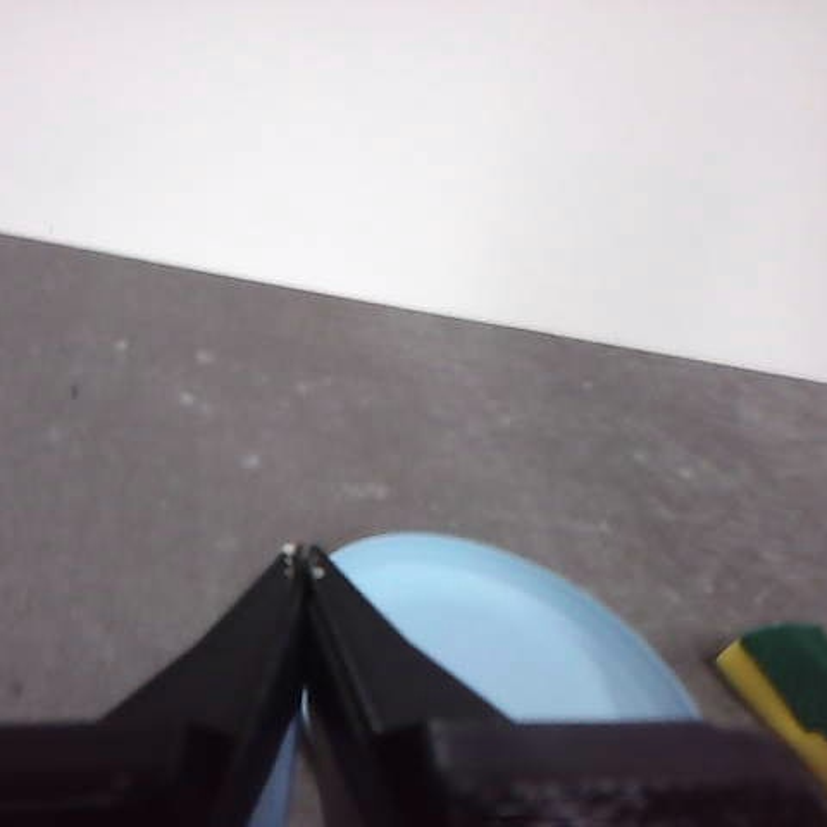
> Tell me the end-effector-frame translation to the plate at pixel x=497, y=629. Answer in cm. Positive means right and up and forward.
10.5, -18.7, 24.3
